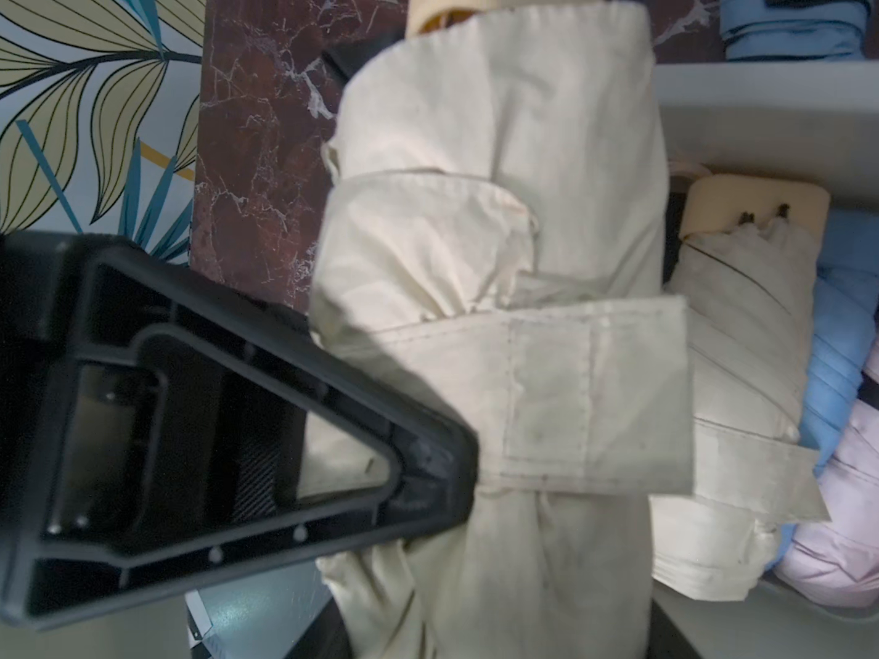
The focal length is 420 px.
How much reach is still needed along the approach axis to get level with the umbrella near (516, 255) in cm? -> 0.8 cm
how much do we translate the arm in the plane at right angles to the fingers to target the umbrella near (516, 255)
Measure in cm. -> 0.4 cm right, 7.2 cm up
